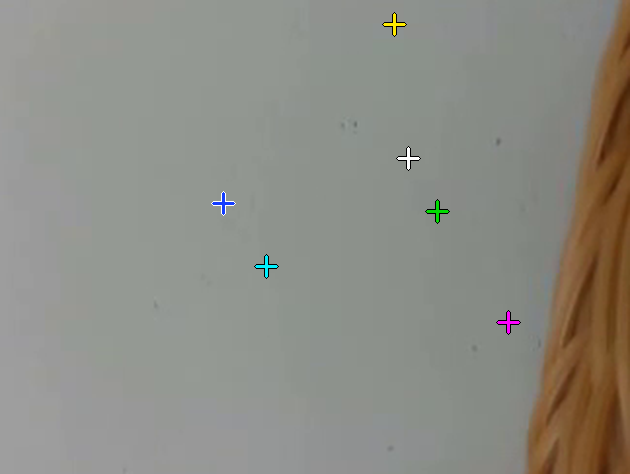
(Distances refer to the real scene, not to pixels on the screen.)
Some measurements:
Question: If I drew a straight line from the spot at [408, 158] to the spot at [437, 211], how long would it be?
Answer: 13 millimetres.

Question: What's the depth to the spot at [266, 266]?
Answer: 223 millimetres.

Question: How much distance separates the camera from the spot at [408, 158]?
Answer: 240 millimetres.

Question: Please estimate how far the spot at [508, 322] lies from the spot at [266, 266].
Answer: 58 millimetres.

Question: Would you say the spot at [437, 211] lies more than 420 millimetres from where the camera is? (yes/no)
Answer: No.

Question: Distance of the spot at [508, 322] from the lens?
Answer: 250 millimetres.

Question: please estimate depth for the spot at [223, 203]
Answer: 220 millimetres.

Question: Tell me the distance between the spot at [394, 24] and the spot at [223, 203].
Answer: 53 millimetres.

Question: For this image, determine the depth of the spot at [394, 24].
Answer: 240 millimetres.

